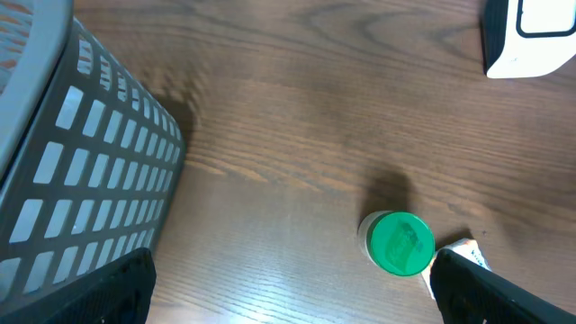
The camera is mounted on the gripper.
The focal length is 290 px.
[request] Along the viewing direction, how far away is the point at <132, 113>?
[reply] Roughly 0.250 m
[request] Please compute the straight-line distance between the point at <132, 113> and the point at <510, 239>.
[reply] Roughly 0.458 m
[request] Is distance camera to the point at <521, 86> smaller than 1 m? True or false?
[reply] True
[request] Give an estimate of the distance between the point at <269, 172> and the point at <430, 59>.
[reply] Roughly 0.280 m
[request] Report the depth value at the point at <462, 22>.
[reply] Roughly 0.420 m
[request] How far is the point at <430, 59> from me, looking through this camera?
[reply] Roughly 0.415 m
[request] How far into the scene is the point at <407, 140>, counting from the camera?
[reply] Roughly 0.400 m
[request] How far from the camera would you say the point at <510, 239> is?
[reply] Roughly 0.371 m
